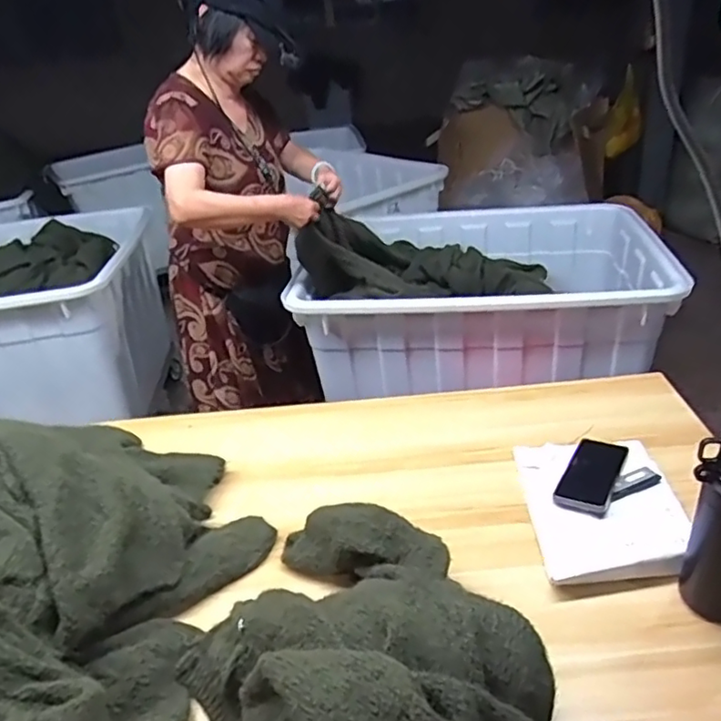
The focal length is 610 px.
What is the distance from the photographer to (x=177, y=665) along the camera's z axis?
682 millimetres

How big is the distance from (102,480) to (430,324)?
851 millimetres

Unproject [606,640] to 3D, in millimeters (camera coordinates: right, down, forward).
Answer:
(282, 320, 666)

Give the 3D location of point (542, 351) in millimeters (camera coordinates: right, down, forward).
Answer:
(449, -21, 1480)

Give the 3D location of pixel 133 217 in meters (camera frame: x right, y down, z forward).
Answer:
(-0.865, -0.545, 2.411)

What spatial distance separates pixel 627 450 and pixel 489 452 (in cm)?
21.7

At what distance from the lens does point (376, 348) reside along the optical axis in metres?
1.523

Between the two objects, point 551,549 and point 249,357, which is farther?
point 249,357

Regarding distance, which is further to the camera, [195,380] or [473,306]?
[195,380]

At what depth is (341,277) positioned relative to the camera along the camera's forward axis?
152.0 cm

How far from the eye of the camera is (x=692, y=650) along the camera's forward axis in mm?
642

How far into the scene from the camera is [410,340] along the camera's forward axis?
1500 mm

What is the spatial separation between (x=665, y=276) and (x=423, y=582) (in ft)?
3.792

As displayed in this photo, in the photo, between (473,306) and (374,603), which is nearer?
(374,603)

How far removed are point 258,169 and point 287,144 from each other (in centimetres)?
19.2

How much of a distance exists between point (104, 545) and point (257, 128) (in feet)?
3.586

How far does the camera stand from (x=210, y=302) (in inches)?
60.54

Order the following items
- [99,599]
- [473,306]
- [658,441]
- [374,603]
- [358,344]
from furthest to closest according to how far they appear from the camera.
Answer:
[358,344], [473,306], [658,441], [99,599], [374,603]

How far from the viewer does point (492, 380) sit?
5.179ft

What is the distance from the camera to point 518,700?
511mm

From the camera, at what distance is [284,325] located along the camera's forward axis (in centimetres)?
159.8

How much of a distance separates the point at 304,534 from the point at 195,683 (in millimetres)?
223

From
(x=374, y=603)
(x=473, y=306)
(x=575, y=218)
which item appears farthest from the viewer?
(x=575, y=218)
